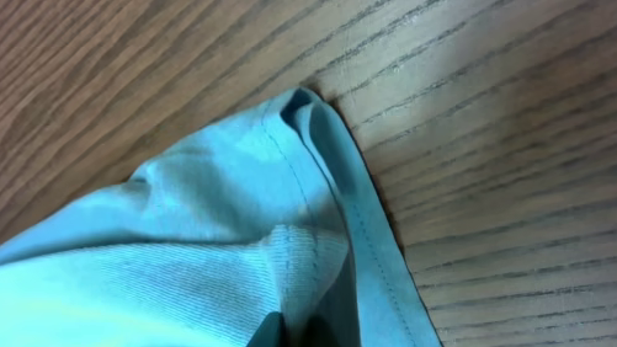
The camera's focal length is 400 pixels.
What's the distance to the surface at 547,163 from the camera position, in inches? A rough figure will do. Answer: 5 inches.
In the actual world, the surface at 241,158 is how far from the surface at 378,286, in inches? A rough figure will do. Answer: It's about 3 inches.
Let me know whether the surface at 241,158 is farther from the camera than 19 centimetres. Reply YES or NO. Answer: NO
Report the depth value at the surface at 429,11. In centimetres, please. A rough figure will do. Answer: Its depth is about 12 centimetres.
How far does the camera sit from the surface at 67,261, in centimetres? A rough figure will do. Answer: Approximately 20 centimetres.
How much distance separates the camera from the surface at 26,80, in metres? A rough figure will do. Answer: Close to 0.19 metres.
